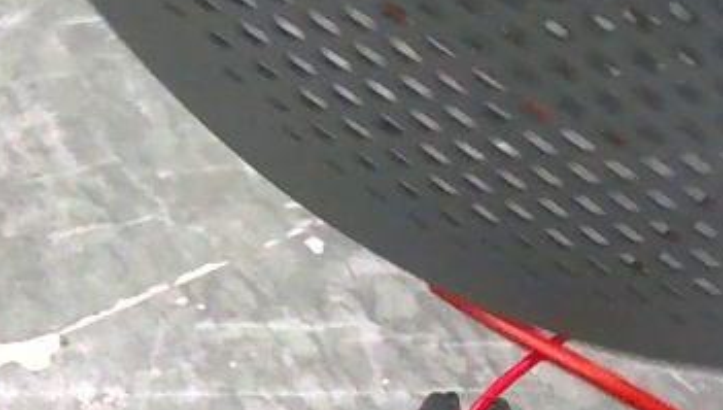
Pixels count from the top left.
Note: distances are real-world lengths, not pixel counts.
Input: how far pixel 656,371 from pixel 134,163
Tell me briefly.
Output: The distance is about 24.5 cm.
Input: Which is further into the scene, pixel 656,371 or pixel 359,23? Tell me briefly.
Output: Pixel 656,371 is further.
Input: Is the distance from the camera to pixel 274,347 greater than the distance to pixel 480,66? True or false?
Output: true
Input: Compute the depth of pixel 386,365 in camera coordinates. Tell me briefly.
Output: It's about 36.8 cm away.
